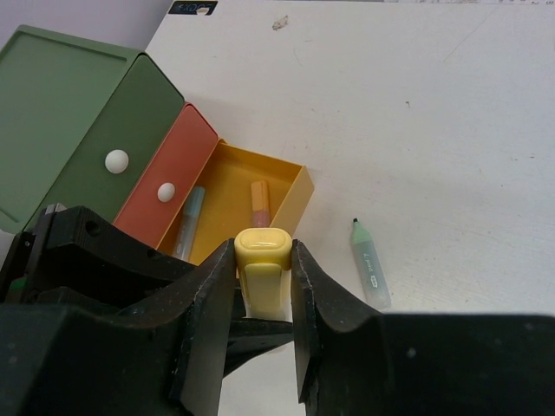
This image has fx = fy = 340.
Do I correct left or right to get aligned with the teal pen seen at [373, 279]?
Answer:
Should be right.
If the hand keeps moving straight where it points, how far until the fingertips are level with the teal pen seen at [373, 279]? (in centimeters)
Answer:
About 9.2 centimeters.
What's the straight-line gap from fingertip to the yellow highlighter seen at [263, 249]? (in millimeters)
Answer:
18 millimeters away.
